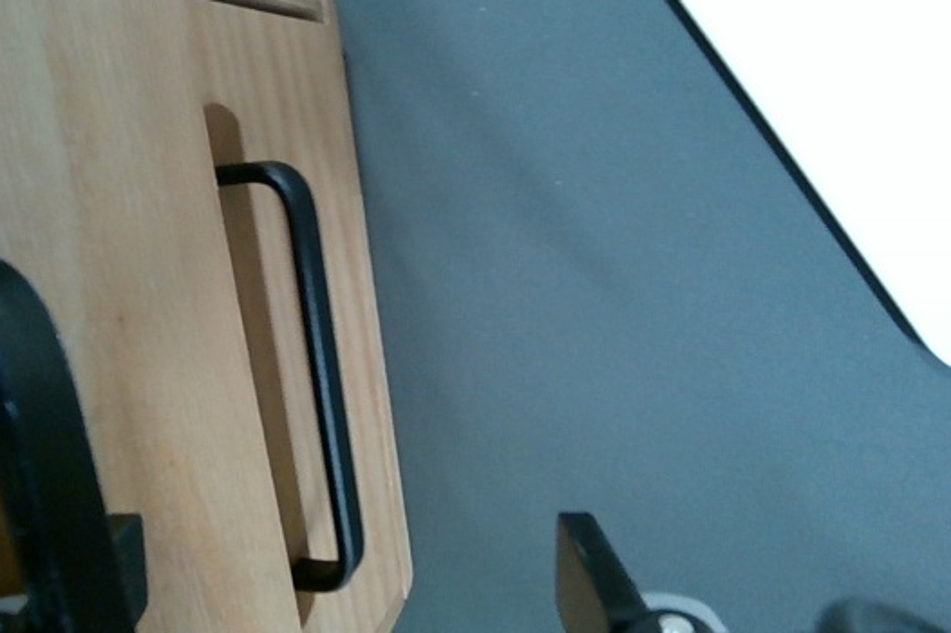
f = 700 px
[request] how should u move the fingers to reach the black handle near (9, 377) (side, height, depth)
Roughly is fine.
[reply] Left by 0.04 m, up by 0.05 m, back by 0.06 m.
